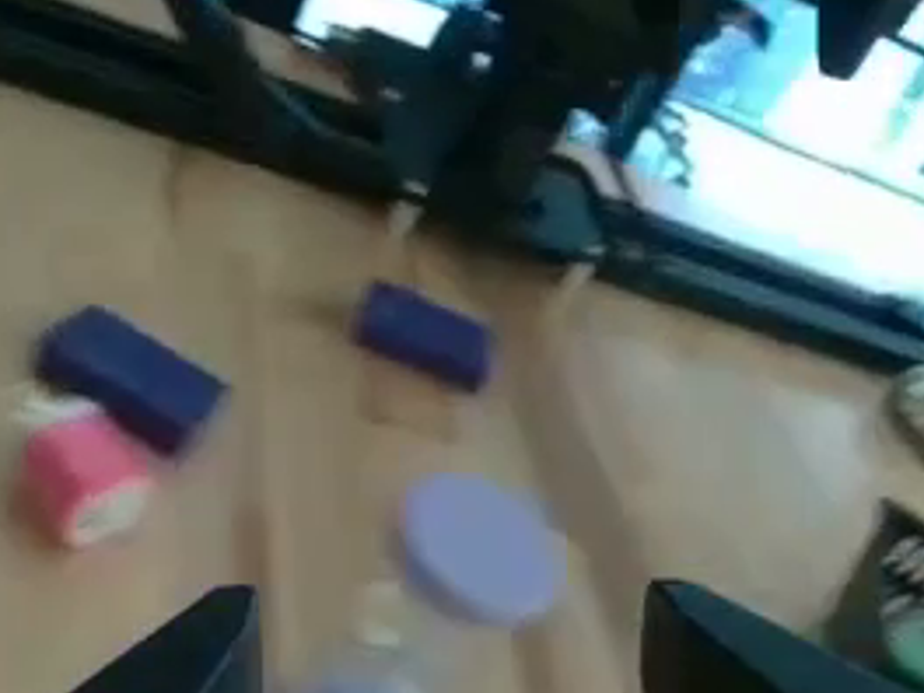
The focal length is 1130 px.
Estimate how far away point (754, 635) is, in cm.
9.2
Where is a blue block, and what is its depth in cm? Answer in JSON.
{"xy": [407, 327], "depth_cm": 49.7}
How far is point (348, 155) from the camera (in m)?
0.583
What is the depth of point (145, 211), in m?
0.507
